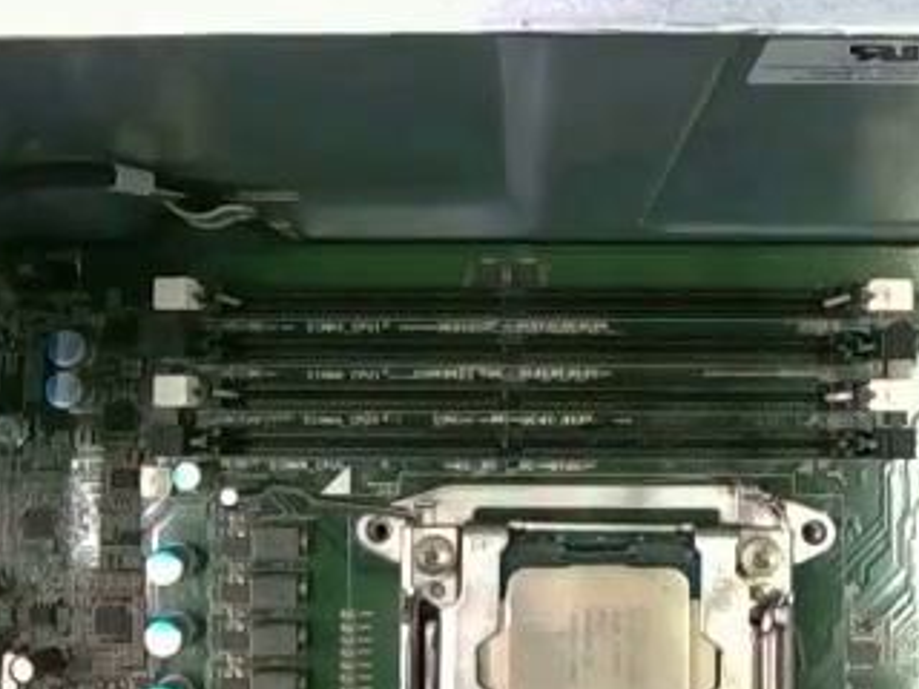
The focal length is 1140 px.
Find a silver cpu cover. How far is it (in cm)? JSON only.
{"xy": [636, 658], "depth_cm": 23.7}
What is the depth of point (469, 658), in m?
0.239
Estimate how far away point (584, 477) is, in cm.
24.8
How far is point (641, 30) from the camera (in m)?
0.102
